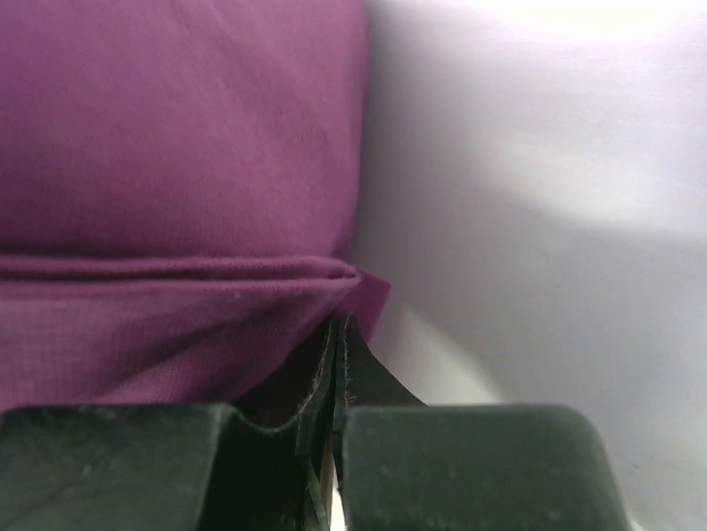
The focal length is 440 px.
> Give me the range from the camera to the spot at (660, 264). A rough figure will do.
Approx. 4 inches
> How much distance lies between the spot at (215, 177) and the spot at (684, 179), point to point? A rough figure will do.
Approx. 4 inches
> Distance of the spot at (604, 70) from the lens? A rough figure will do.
Approx. 4 inches
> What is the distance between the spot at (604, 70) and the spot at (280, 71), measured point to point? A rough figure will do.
Approx. 3 inches
